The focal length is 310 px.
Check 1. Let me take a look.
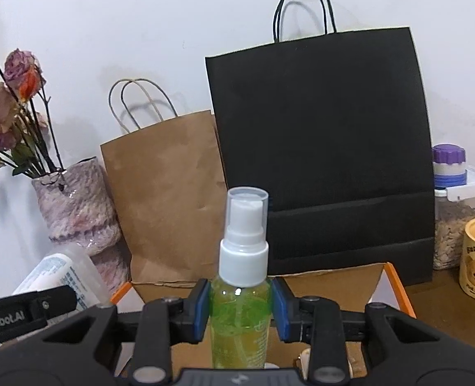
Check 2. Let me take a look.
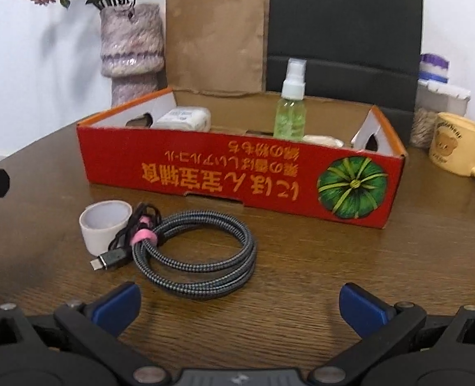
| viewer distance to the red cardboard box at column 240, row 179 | 0.269 m |
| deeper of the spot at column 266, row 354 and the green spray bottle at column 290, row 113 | the green spray bottle at column 290, row 113 |
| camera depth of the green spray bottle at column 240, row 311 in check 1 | 0.120 m |
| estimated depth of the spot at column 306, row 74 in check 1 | 0.319 m |
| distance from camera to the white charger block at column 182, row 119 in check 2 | 0.403 m |
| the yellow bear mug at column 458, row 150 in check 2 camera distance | 0.364 m |
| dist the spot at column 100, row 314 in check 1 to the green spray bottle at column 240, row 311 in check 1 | 0.059 m |
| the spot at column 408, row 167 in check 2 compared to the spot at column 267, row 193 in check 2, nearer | the spot at column 267, row 193 in check 2 |
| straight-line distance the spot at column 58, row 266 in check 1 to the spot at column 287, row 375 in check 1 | 0.202 m |
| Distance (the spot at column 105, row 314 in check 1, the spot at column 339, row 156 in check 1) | 0.307 m |
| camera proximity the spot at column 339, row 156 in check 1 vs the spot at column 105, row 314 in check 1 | the spot at column 105, row 314 in check 1 |
